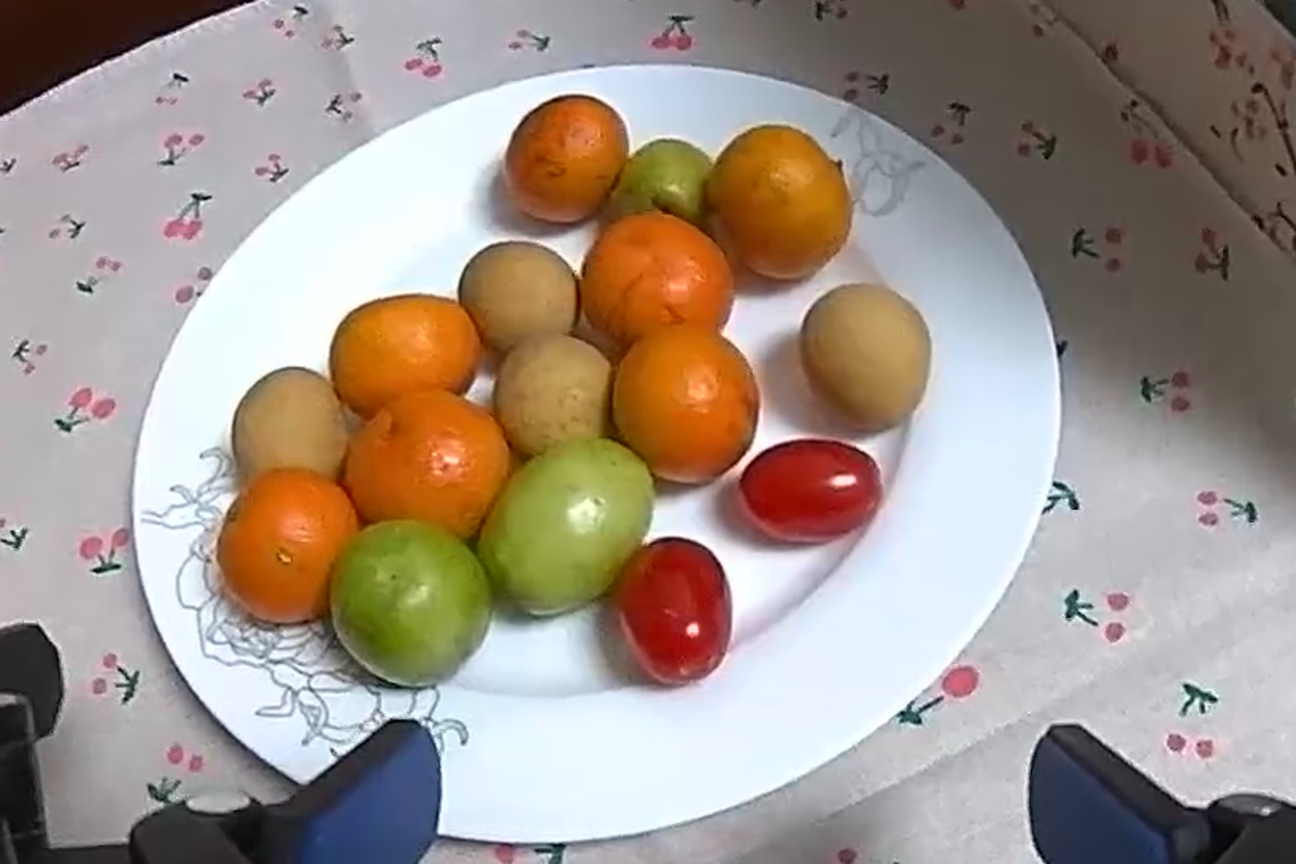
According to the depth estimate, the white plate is 8.2 in from the camera.
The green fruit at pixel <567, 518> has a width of 1.0 in.
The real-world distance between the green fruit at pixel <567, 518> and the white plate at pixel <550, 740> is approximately 1.6 in.
